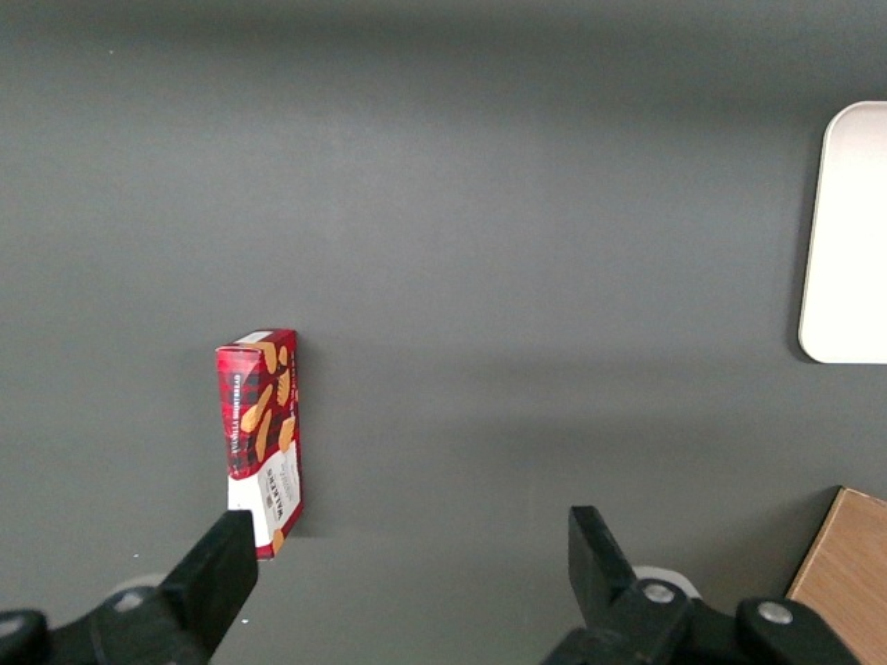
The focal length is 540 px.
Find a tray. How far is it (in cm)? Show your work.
Position in the image: (837, 248)
Edge pixels: (841, 111), (841, 363)
Span in pixels = 363 - 111 = 252 px
True span ≈ 25.0 cm
Depth = focal length * true span / span in pixels = 540 * 25.0 / 252 = 53.6 cm
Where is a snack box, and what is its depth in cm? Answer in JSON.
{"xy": [259, 441], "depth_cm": 47.6}
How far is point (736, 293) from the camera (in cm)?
54.6
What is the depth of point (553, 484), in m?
0.576
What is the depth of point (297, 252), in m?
0.534
